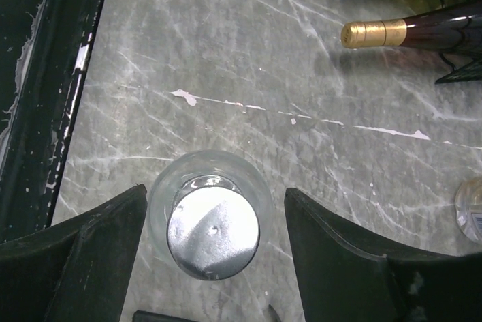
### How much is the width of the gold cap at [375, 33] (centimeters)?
2.6 cm

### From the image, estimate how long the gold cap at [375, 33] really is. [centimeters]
7.0 cm

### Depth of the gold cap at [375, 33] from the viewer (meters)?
0.324 m

